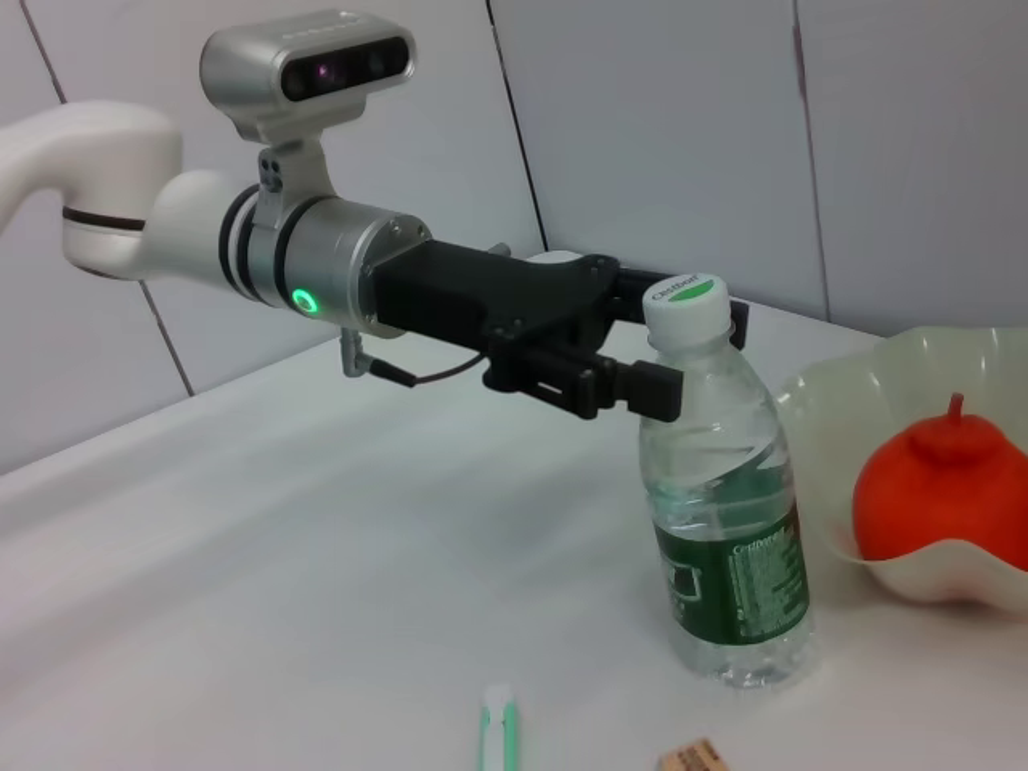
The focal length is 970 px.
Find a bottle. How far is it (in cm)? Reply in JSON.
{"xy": [723, 500], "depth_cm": 37.3}
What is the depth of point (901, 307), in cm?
66.6
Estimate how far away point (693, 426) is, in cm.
36.7
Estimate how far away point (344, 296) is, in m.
0.404
